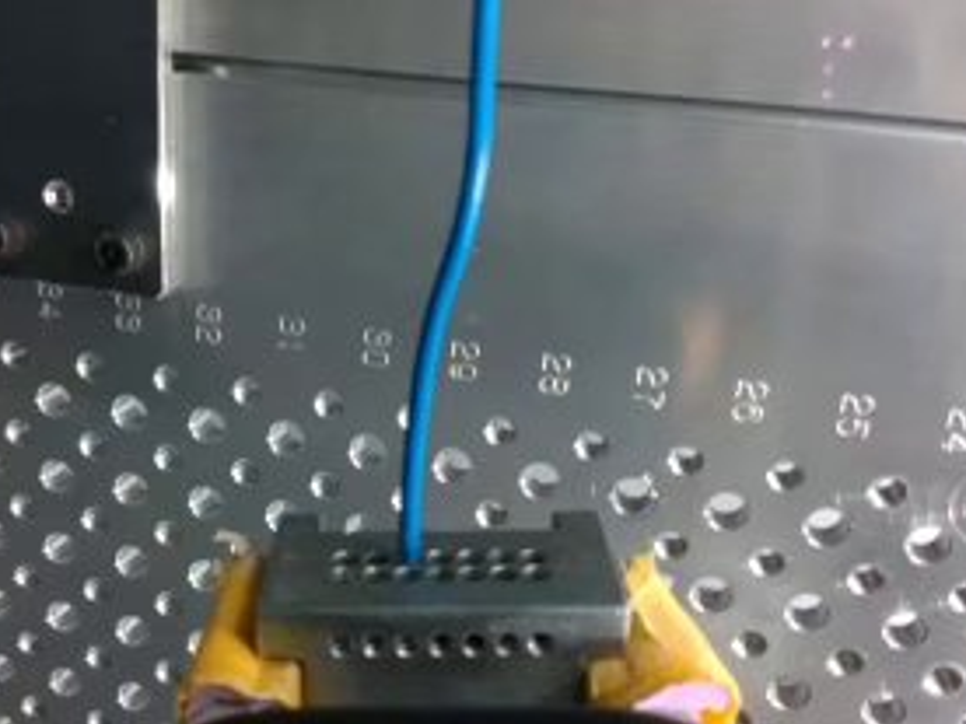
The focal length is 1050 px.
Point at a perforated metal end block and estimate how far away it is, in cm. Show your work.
Position in the image: (474, 627)
Edge pixels: (260, 610), (624, 610)
Apparent size = 624 − 260 = 364 px
Real size ≈ 3.9 cm
Depth = focal length × real size ÷ apparent size = 1050 × 3.9 ÷ 364 = 11.2 cm
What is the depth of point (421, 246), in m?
0.22
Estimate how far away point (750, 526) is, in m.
0.22
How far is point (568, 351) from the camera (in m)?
0.22
